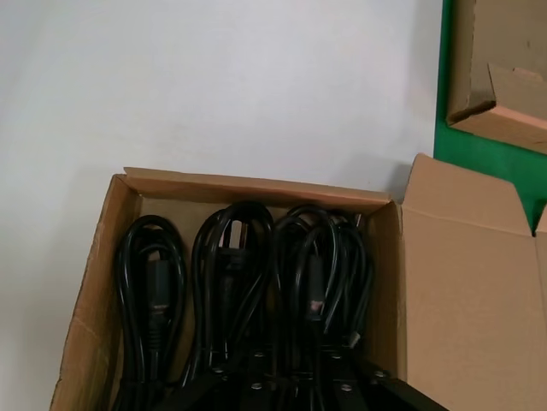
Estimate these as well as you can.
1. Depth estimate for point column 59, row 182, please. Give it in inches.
9.5
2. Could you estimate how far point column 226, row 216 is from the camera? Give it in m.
0.223
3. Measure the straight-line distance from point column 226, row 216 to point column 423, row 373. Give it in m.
0.165
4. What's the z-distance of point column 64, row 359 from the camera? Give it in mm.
177
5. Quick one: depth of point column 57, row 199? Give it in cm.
23.8
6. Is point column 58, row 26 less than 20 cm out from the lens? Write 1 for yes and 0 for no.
0
